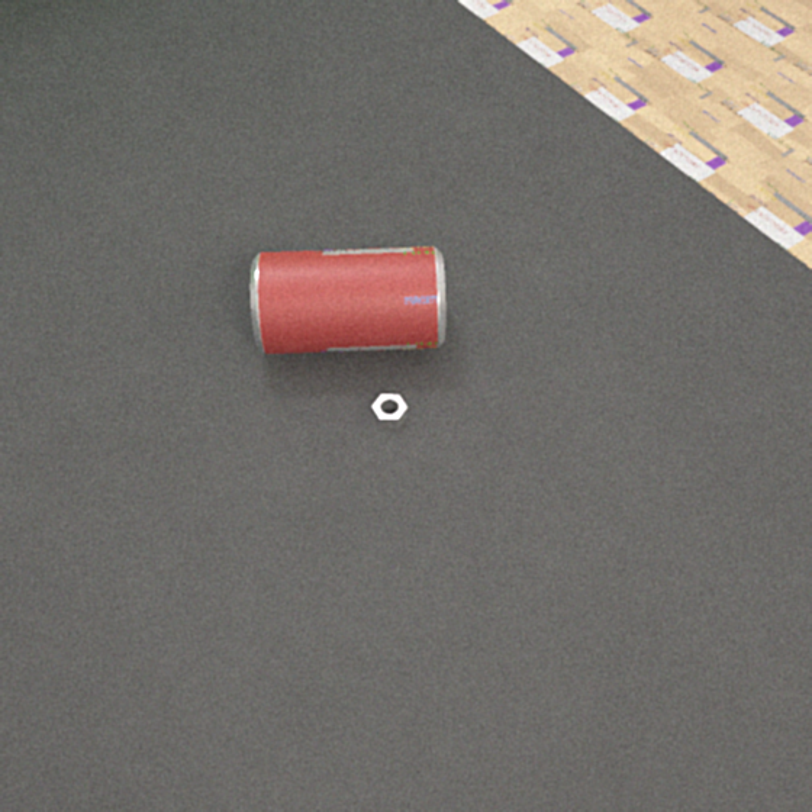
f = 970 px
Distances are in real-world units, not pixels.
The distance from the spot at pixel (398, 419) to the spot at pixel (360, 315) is 7.0 centimeters.
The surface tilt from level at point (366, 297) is 40°.
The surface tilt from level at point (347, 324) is 69°.
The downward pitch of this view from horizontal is 54°.
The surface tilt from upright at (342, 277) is 74°.
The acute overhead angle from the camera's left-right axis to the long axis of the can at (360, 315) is 3°.
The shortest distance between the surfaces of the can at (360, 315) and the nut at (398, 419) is 3.2 centimeters.
